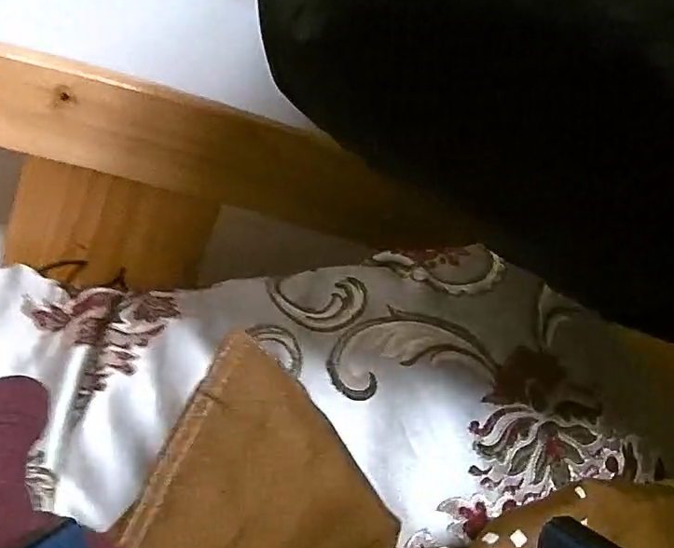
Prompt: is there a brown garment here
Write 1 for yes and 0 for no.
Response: 1

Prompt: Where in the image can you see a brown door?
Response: There isn't a brown door in this view.

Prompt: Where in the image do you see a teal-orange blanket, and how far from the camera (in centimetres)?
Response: I don't see the teal-orange blanket anywhere in the frame.

